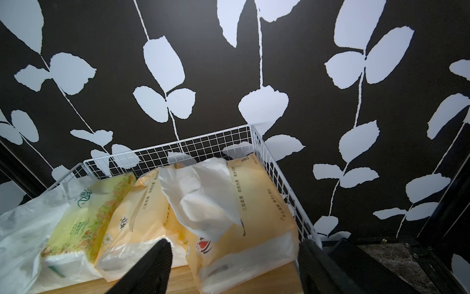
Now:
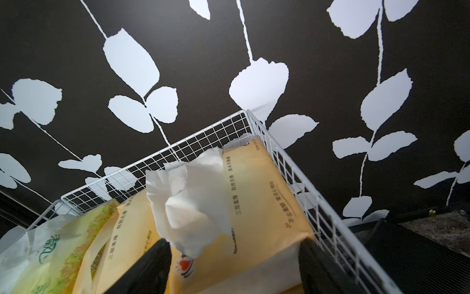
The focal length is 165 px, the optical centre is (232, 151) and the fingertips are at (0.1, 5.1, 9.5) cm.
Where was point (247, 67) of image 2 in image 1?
[256, 90]
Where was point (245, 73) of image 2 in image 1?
[254, 94]
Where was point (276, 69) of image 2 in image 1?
[279, 97]
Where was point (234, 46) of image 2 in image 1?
[250, 72]
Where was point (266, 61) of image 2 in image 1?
[272, 89]
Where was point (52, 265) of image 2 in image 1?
[89, 210]
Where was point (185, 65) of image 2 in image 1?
[208, 76]
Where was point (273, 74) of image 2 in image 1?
[275, 100]
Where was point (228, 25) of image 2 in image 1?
[249, 55]
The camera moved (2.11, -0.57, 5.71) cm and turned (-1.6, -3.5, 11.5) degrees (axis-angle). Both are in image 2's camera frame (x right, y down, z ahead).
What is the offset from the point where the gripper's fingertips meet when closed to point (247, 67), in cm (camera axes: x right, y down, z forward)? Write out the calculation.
In image 1: (256, 90)
Lens distortion: small, but non-square pixels can throw off triangulation
Estimated depth: about 27.4 cm
Right of the camera: about 2.4 cm
Down from the camera: about -12.9 cm
Offset = (right, down, depth) - fingertips = (2.4, -12.9, 27.4) - (0.1, 5.1, 9.5) = (2.3, -18.0, 17.9) cm
Between the fingers? no
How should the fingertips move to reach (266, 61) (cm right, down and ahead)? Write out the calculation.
In image 1: (272, 89)
Lens distortion: small, but non-square pixels can throw off triangulation
Estimated depth: about 26.9 cm
Right of the camera: about 5.5 cm
Down from the camera: about -13.7 cm
Offset = (right, down, depth) - fingertips = (5.5, -13.7, 26.9) - (0.1, 5.1, 9.5) = (5.4, -18.8, 17.4) cm
Between the fingers? no
